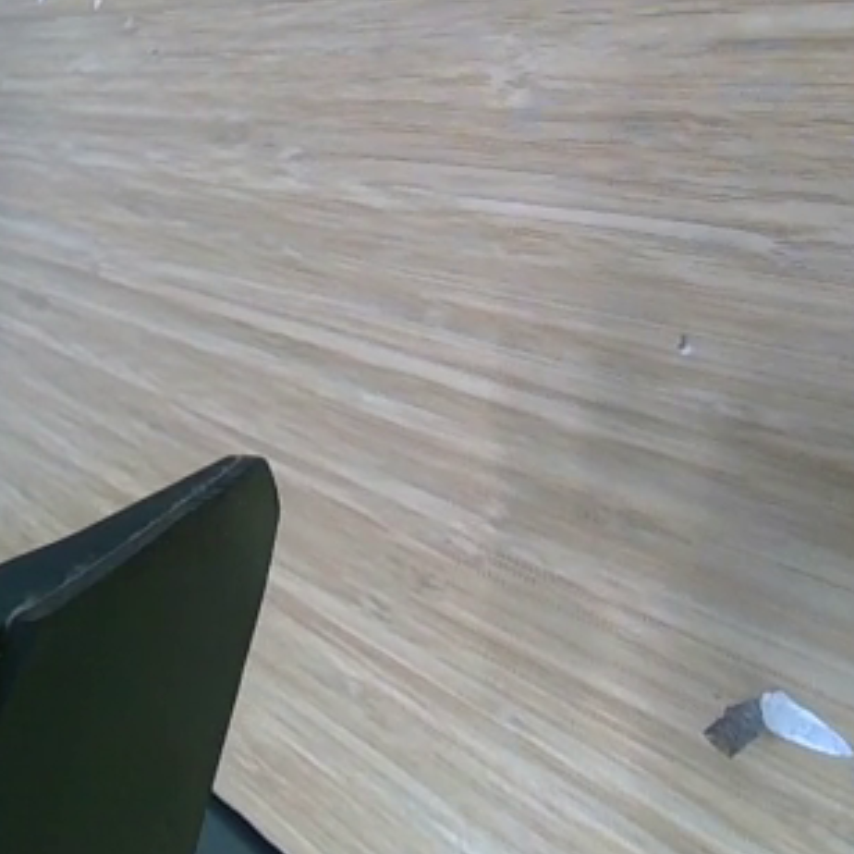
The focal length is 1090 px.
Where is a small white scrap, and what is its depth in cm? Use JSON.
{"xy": [786, 719], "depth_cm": 16.7}
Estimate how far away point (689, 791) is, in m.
0.18
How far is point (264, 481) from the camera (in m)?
0.15
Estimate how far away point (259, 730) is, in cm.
27.5
